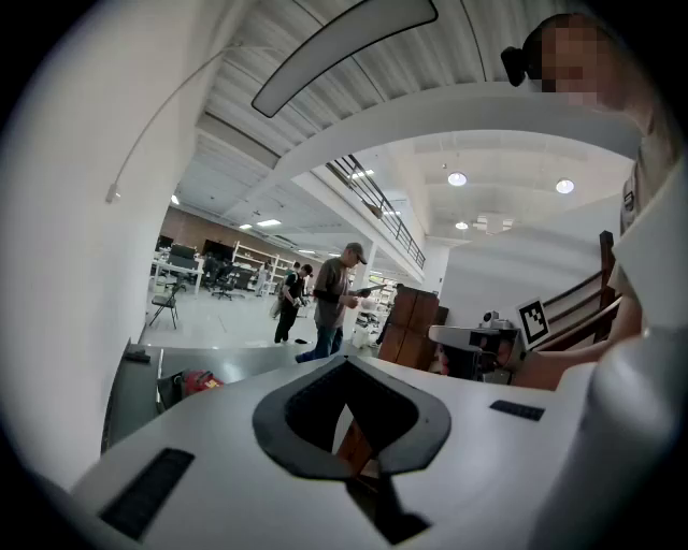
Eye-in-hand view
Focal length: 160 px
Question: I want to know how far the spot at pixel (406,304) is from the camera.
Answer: 0.62 m.

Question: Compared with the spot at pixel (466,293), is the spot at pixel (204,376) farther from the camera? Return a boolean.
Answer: False

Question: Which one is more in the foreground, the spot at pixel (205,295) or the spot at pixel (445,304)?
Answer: The spot at pixel (445,304).

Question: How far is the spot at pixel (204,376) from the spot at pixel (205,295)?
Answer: 4.73 m.

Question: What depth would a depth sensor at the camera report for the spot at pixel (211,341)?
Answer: 2.17 m.

